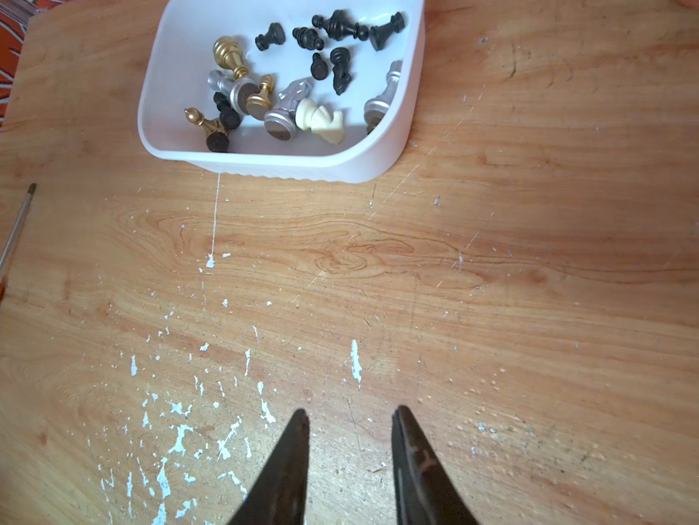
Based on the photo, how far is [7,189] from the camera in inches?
19.32

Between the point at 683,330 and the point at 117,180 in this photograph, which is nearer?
the point at 683,330

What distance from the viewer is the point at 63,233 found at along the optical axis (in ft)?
1.34

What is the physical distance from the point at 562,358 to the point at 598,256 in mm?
61

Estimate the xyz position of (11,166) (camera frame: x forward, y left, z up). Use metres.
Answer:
(0.496, 0.569, 0.150)

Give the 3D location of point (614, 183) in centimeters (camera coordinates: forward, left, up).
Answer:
(17.8, -16.2, 4.5)

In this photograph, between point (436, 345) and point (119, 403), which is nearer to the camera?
point (436, 345)

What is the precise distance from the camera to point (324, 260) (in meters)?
0.25

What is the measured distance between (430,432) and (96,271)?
41.5 cm

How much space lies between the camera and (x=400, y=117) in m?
0.19

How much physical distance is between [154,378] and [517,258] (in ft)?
1.15

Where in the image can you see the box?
(287, 171)

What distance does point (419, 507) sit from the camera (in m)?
0.07

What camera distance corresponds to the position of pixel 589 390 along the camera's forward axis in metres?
0.17

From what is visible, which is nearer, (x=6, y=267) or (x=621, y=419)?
(x=621, y=419)

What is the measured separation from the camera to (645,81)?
0.18 m

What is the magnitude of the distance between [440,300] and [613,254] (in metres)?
0.10

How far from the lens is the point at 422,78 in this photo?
23.4 centimetres
